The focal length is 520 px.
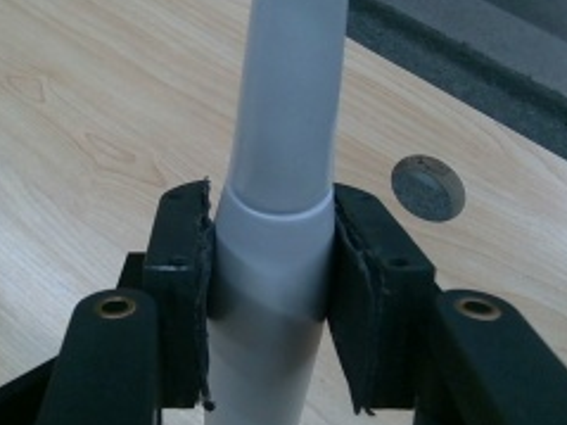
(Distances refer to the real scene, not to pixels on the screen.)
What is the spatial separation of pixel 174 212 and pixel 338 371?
0.21 meters

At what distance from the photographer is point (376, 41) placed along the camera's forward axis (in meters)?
1.27

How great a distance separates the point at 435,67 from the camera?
1.26 meters

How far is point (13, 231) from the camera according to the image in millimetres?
270

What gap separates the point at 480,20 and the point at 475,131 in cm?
114.8

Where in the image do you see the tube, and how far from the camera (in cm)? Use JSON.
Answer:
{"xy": [292, 86], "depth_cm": 7.5}

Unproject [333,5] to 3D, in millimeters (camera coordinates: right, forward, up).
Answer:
(7, 72, 29)

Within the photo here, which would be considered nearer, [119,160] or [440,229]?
[119,160]

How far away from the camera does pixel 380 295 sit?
0.08m

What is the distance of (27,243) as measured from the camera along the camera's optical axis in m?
0.27

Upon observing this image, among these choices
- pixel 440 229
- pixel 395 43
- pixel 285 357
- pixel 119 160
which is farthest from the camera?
pixel 395 43

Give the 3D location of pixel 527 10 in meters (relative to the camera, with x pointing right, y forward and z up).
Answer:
(0.641, 1.429, 0.537)

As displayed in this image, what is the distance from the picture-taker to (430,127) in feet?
1.22

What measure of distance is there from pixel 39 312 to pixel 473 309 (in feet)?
0.78

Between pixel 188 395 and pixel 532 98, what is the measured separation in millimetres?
1371

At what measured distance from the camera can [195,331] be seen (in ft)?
0.25

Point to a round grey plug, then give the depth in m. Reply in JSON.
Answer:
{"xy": [428, 188], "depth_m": 0.351}

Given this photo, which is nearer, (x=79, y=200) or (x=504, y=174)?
(x=79, y=200)

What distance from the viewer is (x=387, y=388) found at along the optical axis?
0.08 metres
